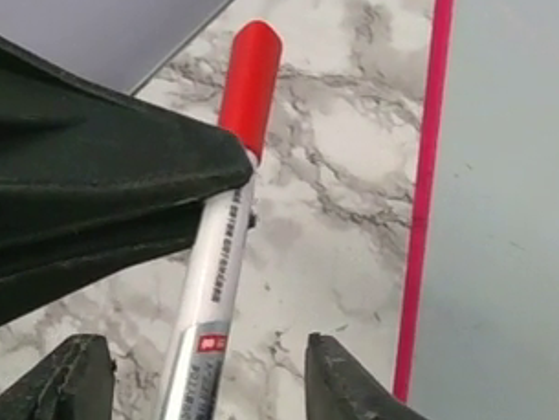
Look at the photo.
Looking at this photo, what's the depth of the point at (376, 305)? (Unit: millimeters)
~426mm.

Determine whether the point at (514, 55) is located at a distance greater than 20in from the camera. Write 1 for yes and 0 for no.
0

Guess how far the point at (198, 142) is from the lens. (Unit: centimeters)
~16.2cm.

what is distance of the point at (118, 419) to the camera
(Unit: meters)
~0.434m.

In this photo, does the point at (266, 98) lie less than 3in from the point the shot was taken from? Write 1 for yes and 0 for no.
0

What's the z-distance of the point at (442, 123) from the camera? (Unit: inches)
~9.9in.

